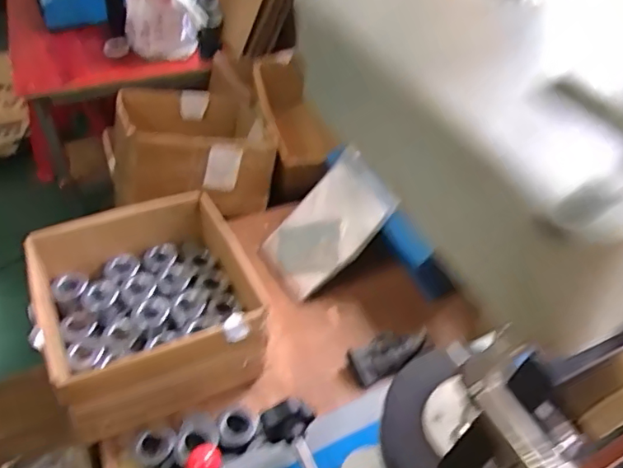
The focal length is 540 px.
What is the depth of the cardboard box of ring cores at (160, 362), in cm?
91.9
